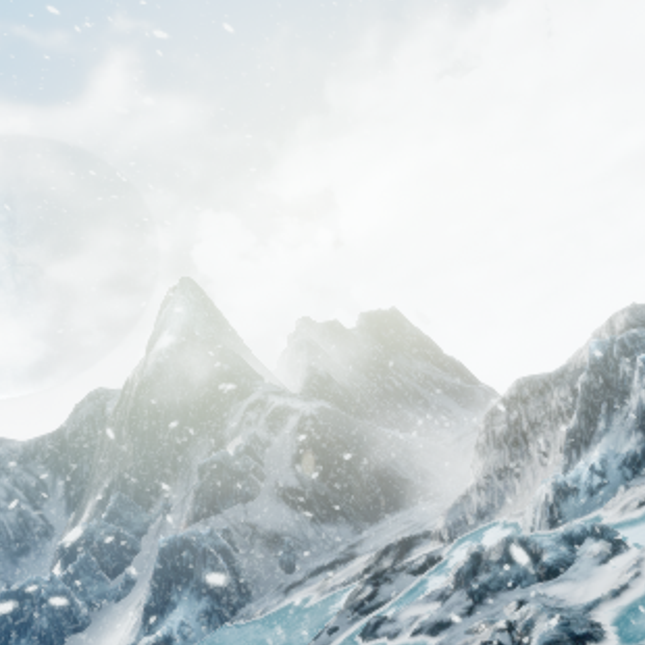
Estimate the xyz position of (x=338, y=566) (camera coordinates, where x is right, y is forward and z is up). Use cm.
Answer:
(124, 4257, -1388)

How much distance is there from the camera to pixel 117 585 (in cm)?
5872

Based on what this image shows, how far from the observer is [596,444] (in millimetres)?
28193

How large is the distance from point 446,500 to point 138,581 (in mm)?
25610

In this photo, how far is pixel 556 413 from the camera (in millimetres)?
33574

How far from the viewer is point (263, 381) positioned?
2937 inches

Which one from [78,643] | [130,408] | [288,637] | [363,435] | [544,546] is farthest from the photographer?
[130,408]

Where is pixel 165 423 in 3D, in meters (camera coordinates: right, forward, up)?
(-15.67, 73.98, -9.67)

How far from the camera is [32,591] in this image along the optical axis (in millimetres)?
57006

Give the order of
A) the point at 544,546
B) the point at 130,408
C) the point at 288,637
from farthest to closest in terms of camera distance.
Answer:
the point at 130,408
the point at 288,637
the point at 544,546

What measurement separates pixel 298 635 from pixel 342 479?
24135mm

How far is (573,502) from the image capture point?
82.8 ft

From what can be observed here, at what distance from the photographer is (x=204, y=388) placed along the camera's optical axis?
7569cm

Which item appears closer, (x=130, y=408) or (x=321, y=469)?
(x=321, y=469)

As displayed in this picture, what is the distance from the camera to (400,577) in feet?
95.9

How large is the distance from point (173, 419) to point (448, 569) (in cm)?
5003

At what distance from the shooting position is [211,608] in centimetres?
4597

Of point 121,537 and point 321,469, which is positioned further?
point 121,537

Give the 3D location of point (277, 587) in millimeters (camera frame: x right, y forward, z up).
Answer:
(-2353, 44889, -15635)

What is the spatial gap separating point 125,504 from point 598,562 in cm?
5640

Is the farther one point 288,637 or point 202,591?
point 202,591

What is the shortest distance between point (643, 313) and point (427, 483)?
2736cm

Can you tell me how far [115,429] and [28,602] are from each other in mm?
23725
